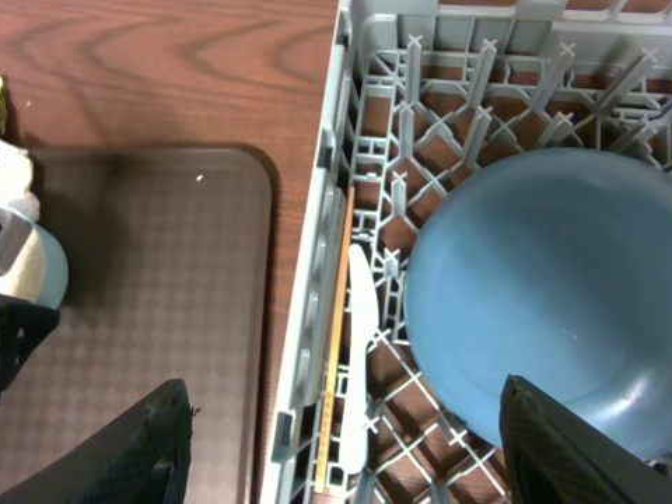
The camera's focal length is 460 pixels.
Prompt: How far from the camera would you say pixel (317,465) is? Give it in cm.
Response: Roughly 34 cm.

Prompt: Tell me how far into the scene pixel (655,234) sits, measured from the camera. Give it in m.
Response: Roughly 0.22 m.

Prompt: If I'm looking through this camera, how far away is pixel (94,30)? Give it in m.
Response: Roughly 0.48 m.

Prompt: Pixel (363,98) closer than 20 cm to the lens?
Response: No.

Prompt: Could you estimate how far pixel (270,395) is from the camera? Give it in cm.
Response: Roughly 38 cm.

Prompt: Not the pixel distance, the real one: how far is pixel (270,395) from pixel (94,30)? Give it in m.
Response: Roughly 0.41 m.

